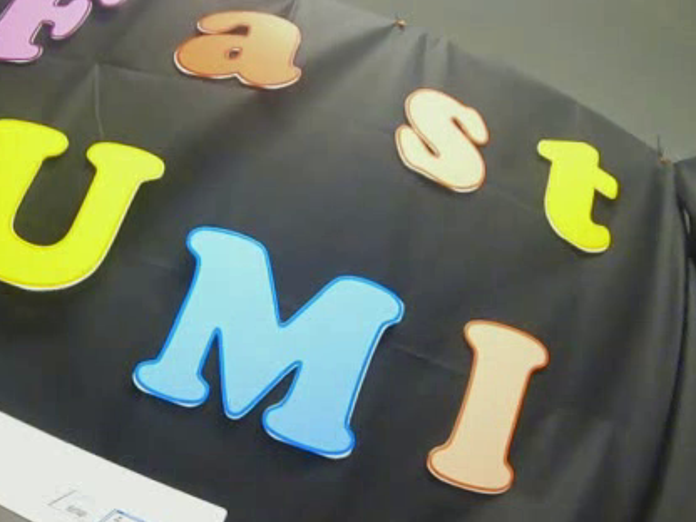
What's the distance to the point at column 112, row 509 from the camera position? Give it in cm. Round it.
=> About 38 centimetres
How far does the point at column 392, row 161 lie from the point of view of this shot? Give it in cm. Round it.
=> About 95 centimetres
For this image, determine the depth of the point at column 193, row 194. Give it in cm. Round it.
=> About 86 centimetres
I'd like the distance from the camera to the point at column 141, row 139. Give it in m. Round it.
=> About 0.88 metres
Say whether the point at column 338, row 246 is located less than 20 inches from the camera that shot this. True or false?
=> False
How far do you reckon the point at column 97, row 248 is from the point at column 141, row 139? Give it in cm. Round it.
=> About 25 centimetres
